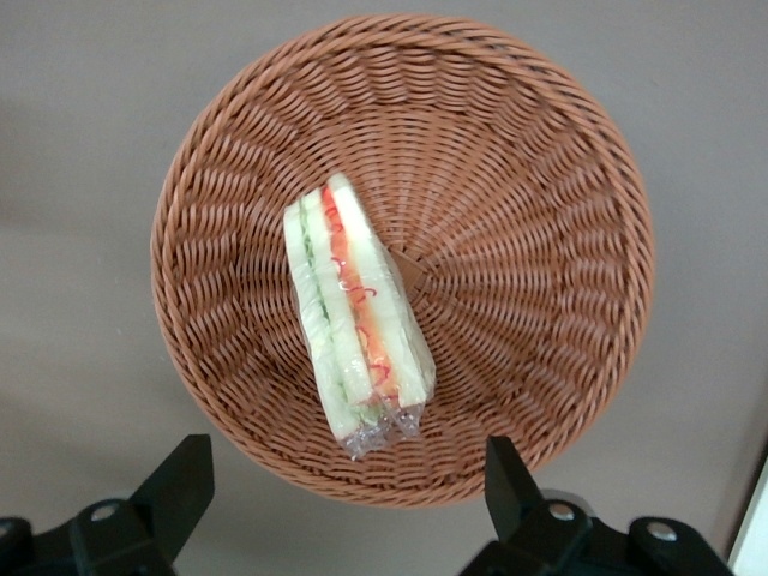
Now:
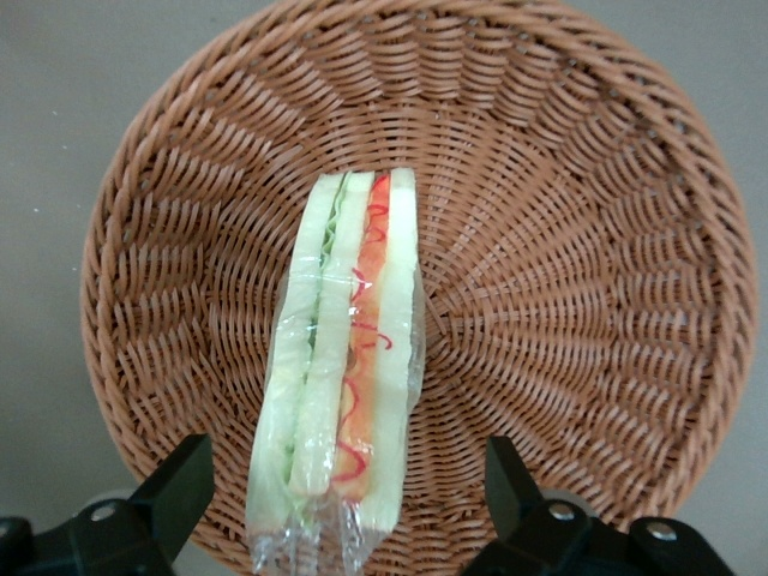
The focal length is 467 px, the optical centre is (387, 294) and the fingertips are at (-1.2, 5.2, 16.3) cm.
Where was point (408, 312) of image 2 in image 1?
[377, 266]
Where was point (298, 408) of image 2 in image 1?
[333, 357]
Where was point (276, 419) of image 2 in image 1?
[324, 369]
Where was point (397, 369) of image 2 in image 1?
[386, 304]
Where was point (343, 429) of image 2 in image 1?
[368, 357]
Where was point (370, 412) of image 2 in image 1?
[378, 337]
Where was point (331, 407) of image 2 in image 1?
[353, 345]
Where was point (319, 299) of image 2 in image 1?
[319, 287]
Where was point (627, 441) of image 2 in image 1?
[581, 339]
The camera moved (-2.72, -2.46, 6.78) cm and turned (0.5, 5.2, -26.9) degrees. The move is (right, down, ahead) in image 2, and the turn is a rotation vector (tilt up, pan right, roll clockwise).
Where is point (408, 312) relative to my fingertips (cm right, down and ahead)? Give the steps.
Match in image 1: (377, 266)
Lens distortion: small
Corrected for the turn = (377, 266) rotated by (-0.5, -5.2, 26.9) degrees = (349, 259)
Shift in x = 349 - 408 = -59 px
Pixels from centre = 349 - 387 = -38 px
Depth = (focal length × move right - pixels from centre × move ahead) / shift = (467 × (-2.72) - (-38) × 6.78) / (-59) = (-1270.24 - (-257.64)) / (-59) = -1012.6 / (-59) = 17.2 cm
Right of the camera = (x - centre x) × depth / focal length = (408 - 387) × 17.2 / 467 = 0.8 cm
Down from the camera = (y - centre y) × depth / focal length = (312 - 294) × 17.2 / 467 = 0.7 cm
From the fingertips = (right, down, depth) - fingertips = (0.8, 0.7, 17.2) - (-1.2, 5.2, 16.3) = (2.0, -4.5, 0.9) cm
Between the fingers? no
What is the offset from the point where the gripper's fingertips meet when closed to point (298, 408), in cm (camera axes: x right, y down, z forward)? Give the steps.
Match in image 1: (333, 357)
Lens distortion: small
Corrected for the turn = (333, 357) rotated by (-0.5, -5.2, 26.9) degrees = (267, 320)
Shift in y = 320 - 408 = -88 px
Pixels from centre = 320 - 294 = 26 px
Depth = (focal length × move down - pixels from centre × move ahead) / shift = (467 × (-2.46) - 26 × 6.78) / (-88) = (-1148.82 - 176.28) / (-88) = -1325.1 / (-88) = 15.1 cm
Right of the camera = (x - centre x) × depth / focal length = (298 - 387) × 15.1 / 467 = -2.9 cm
Down from the camera = (y - centre y) × depth / focal length = (408 - 294) × 15.1 / 467 = 3.7 cm
From the fingertips = (right, down, depth) - fingertips = (-2.9, 3.7, 15.1) - (-1.2, 5.2, 16.3) = (-1.7, -1.5, -1.2) cm
Between the fingers? maybe
